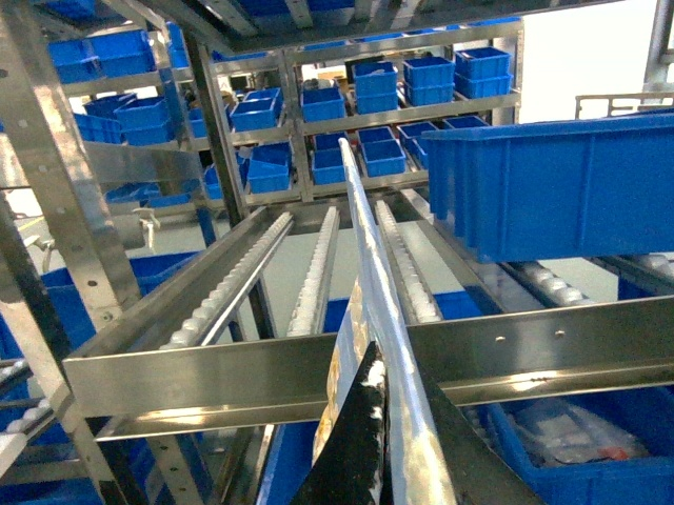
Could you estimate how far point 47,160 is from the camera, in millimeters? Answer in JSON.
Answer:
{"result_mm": 489}
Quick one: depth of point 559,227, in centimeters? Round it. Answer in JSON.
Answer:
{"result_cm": 55}
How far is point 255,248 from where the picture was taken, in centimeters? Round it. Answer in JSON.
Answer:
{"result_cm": 95}
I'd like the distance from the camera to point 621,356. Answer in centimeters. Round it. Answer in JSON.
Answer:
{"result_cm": 44}
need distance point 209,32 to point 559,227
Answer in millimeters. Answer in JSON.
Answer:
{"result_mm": 832}
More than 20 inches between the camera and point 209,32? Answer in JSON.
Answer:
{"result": true}
